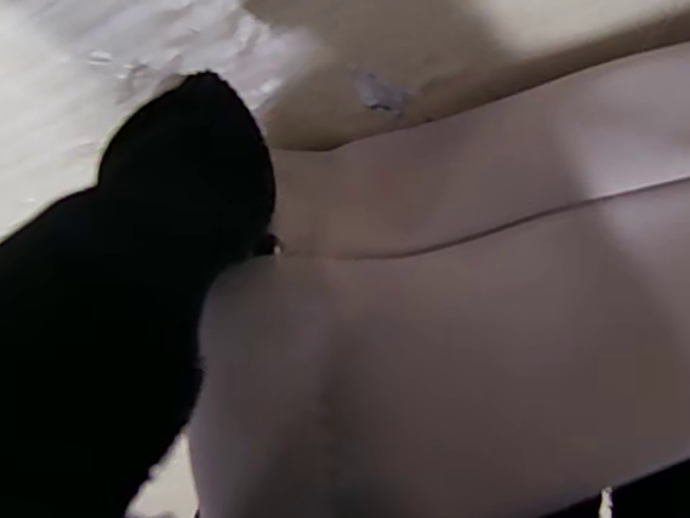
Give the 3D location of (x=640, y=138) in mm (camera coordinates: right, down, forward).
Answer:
(46, -19, 98)

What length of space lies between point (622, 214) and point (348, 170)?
1.85 inches

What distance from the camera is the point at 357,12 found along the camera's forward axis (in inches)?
4.09

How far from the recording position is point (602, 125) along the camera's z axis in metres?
0.10

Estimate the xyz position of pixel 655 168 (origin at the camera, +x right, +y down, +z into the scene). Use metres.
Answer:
(0.049, -0.014, 0.100)

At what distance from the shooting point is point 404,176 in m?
0.11

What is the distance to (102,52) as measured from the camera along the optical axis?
4.76 inches

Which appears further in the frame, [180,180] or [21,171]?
[21,171]

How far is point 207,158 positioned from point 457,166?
0.04 m

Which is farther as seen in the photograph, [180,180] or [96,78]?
[96,78]

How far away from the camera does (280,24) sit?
4.27 inches

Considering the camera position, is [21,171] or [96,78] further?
[21,171]

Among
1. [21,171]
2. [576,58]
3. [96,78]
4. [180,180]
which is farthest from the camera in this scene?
[21,171]

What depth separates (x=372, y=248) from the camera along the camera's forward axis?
4.26 inches

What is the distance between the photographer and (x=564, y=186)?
0.10 meters

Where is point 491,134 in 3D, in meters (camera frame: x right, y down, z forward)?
(0.024, -0.021, 0.106)

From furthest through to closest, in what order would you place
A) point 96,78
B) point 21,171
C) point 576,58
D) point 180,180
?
point 21,171
point 96,78
point 576,58
point 180,180

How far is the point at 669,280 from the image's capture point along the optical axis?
101 mm

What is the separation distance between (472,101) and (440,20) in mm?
17

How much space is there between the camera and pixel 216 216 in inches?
3.17

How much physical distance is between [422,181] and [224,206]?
3.9 cm
